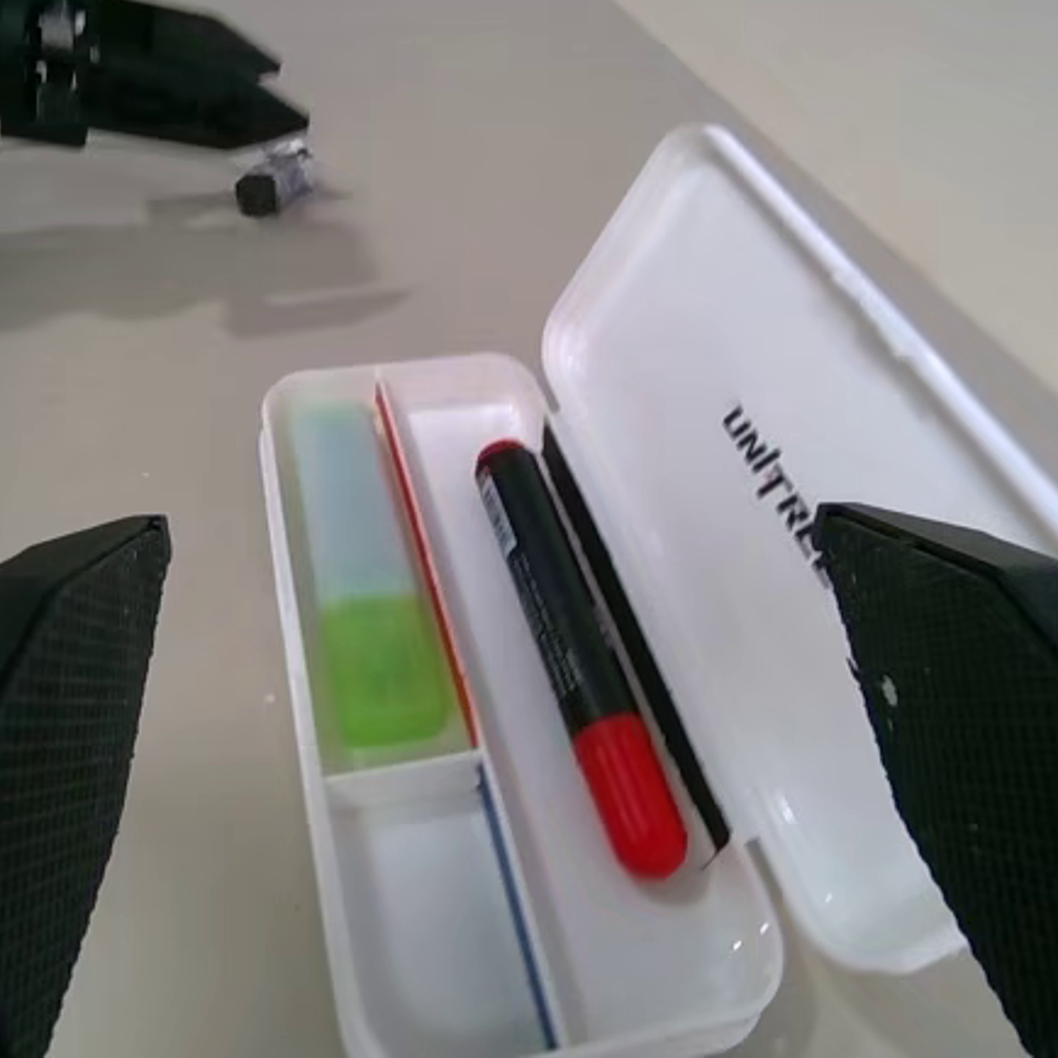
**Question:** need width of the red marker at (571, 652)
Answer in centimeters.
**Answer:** 1.6cm wide.

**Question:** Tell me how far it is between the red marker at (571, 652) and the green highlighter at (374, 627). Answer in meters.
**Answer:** I'd say 0.049m.

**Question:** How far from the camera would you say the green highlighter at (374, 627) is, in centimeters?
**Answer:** About 23.9cm from the camera.

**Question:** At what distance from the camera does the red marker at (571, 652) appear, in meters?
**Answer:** About 0.232m from the camera.

